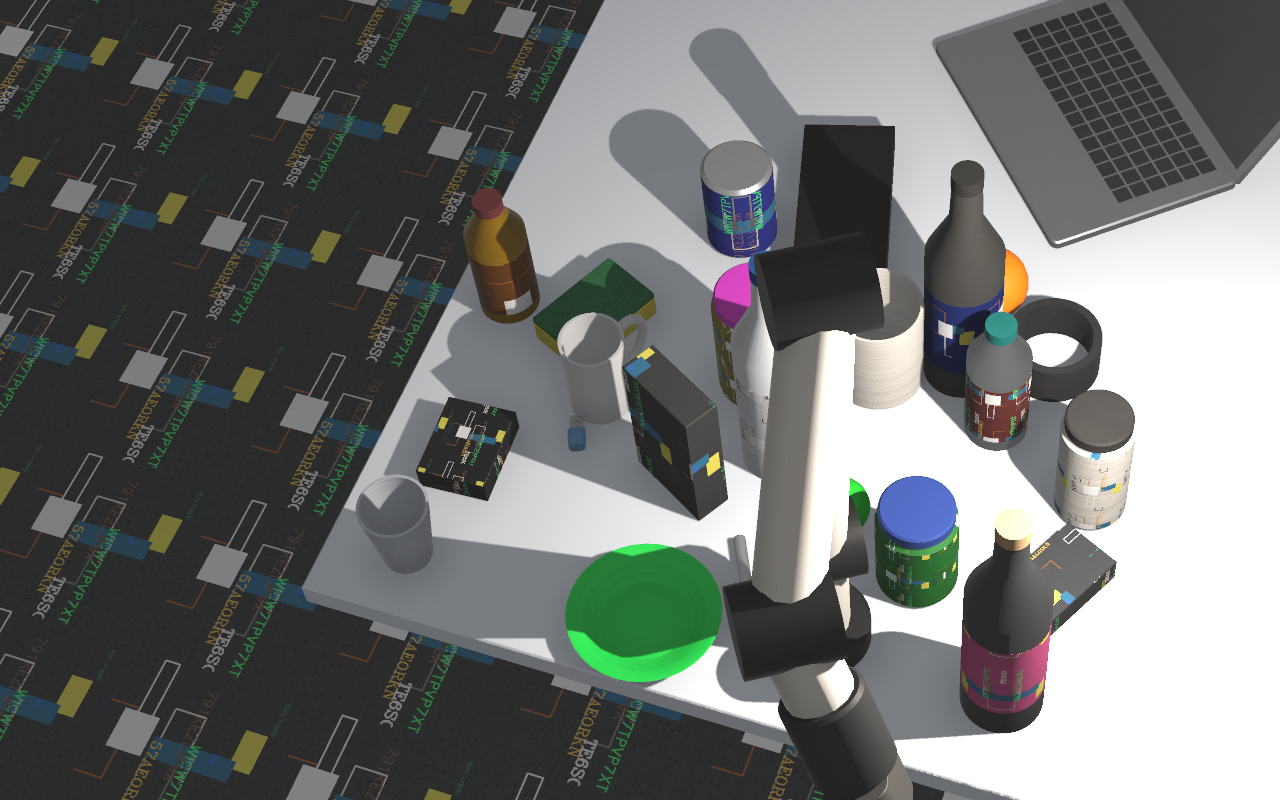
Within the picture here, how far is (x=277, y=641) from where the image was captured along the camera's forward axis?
3.142m

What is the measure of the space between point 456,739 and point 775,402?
1531mm

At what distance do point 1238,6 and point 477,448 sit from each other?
91.8 cm

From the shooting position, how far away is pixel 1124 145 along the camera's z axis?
7.971 feet

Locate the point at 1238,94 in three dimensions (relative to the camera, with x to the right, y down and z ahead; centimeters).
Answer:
(62.3, -31.8, 239.1)

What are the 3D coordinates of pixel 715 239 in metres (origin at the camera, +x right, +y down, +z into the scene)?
(0.079, -0.168, 2.398)

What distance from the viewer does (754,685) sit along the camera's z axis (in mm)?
2126

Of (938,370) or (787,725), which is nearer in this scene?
(787,725)

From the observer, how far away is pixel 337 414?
131.82 inches

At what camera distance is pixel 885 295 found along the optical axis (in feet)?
7.455

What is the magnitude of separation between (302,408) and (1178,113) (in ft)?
4.725

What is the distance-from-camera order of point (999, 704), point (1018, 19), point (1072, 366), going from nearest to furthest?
point (999, 704), point (1072, 366), point (1018, 19)

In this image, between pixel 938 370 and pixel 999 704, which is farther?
pixel 938 370

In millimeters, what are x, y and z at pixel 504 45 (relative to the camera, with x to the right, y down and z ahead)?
(-220, -576, 3734)

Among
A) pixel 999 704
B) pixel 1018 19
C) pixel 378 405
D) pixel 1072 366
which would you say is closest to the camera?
pixel 999 704

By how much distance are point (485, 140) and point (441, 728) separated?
1024 mm

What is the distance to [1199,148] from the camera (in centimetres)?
241.8

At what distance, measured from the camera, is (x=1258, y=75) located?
7.777 feet

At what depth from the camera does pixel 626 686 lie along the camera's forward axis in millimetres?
2145

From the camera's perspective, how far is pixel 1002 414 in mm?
2193

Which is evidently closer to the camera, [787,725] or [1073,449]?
[787,725]

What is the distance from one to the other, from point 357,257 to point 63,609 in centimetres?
70.2

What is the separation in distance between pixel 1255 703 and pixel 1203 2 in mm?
789
